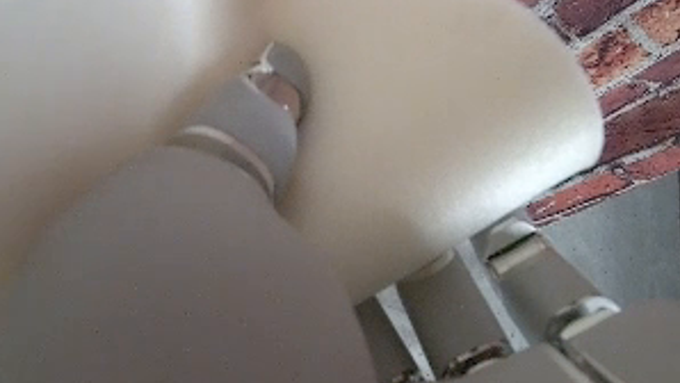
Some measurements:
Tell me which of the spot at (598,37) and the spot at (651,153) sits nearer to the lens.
the spot at (598,37)
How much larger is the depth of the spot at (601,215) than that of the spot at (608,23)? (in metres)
approx. 0.705 metres
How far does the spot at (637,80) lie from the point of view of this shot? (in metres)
approx. 0.617 metres
